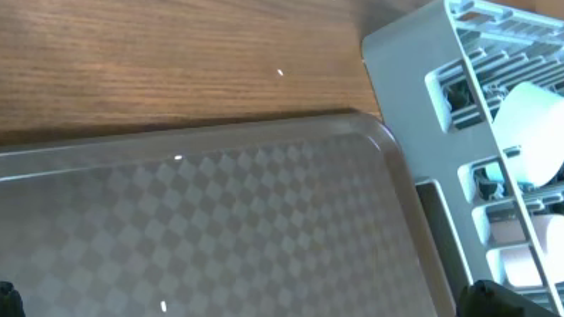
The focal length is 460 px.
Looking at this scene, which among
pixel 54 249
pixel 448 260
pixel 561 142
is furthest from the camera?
pixel 561 142

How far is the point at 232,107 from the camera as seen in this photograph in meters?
0.375

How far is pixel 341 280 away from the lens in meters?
0.391

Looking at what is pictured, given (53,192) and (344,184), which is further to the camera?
(344,184)

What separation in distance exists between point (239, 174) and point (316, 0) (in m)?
0.240

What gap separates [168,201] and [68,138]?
7.7 cm

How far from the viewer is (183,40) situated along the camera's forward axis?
36.4 centimetres

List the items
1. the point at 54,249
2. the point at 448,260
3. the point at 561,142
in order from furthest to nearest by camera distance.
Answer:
the point at 561,142 > the point at 448,260 > the point at 54,249

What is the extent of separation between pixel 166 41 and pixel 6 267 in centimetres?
19.9

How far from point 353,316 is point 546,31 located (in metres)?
0.525

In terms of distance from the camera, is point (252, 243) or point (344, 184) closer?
point (252, 243)

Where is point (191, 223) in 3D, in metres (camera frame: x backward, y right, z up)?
(-0.316, -0.063, -0.045)

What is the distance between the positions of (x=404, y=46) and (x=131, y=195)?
32.6 centimetres

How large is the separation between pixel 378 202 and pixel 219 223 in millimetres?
182

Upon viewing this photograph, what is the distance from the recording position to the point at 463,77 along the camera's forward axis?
452 millimetres

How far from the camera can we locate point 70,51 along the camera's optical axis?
29.8 centimetres

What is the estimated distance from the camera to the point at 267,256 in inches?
13.79

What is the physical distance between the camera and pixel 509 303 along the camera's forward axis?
0.085 m

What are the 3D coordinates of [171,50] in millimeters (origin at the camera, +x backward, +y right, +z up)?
(-353, -87, 85)

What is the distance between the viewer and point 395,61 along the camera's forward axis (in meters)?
0.492

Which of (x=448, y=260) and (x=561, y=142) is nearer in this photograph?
(x=448, y=260)

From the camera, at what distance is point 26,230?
247 mm

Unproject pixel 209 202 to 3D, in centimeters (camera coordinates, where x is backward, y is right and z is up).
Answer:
(-33.1, -5.3, -3.2)
